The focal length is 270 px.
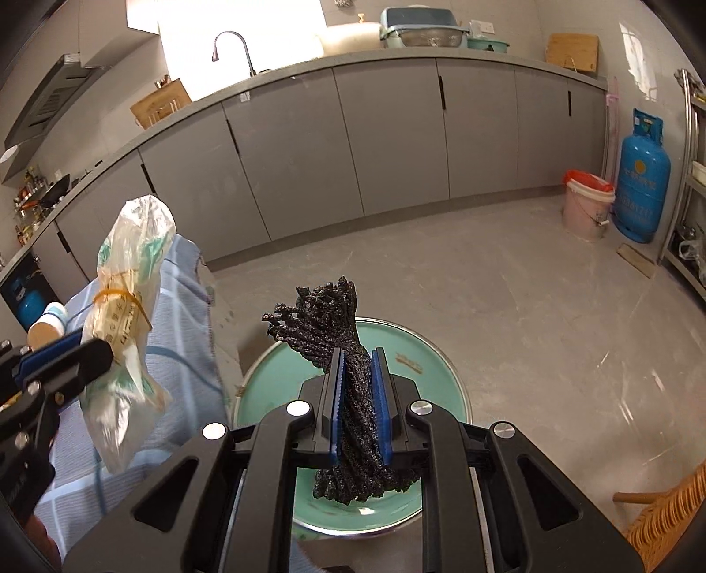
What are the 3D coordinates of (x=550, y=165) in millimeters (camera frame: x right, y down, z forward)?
(1045, -664, 1054)

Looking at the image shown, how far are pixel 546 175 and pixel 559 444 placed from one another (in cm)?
131.0

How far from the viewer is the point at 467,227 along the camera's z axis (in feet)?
3.577

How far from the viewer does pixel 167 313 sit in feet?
0.771

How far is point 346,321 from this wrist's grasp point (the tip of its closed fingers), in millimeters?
27

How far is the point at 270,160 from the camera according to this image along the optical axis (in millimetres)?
928

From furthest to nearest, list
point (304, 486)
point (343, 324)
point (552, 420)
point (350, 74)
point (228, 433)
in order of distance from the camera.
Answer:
point (350, 74), point (552, 420), point (304, 486), point (343, 324), point (228, 433)

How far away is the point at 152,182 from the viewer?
0.856 metres

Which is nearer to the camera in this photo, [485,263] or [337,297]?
[337,297]

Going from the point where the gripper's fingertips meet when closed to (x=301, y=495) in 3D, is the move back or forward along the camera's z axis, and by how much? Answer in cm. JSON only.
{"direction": "forward", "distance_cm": 10.0}

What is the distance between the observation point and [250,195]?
1004 mm

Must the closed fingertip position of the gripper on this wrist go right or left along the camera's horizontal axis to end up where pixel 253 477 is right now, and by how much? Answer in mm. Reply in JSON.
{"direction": "left", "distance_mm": 23}

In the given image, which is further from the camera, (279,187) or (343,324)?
(279,187)

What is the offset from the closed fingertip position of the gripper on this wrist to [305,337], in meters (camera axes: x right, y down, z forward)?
(-0.026, -0.012, 0.011)

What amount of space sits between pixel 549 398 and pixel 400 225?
916 mm

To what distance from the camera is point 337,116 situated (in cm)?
85.8

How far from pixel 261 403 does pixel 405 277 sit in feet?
2.450

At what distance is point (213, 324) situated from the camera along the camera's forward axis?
486mm

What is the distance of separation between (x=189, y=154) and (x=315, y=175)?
0.531 meters

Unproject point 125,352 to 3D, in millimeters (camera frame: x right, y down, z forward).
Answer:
(-112, 31, 96)

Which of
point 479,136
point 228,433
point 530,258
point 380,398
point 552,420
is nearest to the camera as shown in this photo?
point 228,433

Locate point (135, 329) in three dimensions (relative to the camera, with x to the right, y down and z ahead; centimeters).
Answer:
(-11.3, 2.1, 10.7)

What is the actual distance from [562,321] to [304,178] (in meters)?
1.051

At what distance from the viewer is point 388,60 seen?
0.726 metres

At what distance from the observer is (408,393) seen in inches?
3.43

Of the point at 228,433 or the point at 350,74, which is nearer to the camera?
the point at 228,433

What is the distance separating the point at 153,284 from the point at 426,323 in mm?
729
